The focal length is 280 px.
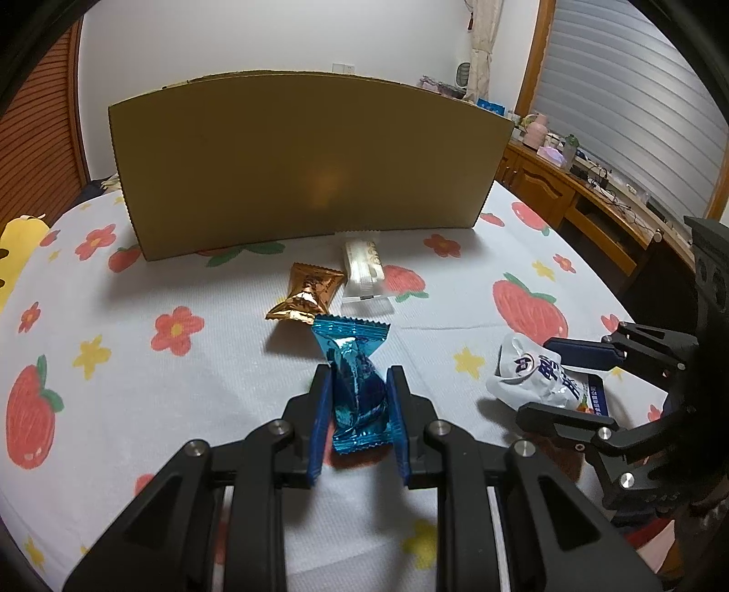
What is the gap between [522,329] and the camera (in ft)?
0.59

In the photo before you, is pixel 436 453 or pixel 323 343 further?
pixel 323 343

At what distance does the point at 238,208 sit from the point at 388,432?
162 mm

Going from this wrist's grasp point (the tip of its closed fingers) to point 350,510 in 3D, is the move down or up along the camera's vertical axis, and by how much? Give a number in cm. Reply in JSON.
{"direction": "down", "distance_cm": 5.0}

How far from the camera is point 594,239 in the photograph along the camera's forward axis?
88.8cm

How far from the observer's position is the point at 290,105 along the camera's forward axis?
0.417 ft

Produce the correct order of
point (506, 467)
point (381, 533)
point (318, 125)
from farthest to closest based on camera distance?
point (318, 125) → point (381, 533) → point (506, 467)

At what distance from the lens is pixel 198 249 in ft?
0.58

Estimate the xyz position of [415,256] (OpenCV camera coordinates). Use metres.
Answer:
(0.042, -0.035, 0.215)

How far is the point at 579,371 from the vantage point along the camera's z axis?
137 millimetres

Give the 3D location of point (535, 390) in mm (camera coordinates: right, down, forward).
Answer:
(90, 46, 119)

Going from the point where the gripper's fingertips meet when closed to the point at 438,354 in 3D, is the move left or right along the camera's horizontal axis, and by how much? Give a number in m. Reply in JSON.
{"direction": "right", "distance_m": 0.044}

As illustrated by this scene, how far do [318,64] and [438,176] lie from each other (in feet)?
6.45

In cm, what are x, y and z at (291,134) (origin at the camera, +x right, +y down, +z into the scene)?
(-4.2, -10.0, 14.2)

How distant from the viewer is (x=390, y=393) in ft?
0.34

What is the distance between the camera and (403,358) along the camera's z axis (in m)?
0.15

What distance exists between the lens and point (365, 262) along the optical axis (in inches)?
6.99

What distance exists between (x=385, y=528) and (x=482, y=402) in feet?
0.27

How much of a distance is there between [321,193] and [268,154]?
49mm

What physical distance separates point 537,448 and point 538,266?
0.789 feet

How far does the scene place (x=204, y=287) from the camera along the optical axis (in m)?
0.16

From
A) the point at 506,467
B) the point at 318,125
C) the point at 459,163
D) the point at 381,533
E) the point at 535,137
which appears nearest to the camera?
the point at 506,467

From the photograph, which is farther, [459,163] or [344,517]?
[459,163]

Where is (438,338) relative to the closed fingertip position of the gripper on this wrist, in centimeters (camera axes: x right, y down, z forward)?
(4.6, -1.3, 3.1)

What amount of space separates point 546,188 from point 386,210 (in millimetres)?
1302

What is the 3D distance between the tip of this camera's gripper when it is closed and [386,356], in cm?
2.2

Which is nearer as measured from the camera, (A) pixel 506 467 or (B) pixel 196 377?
(A) pixel 506 467
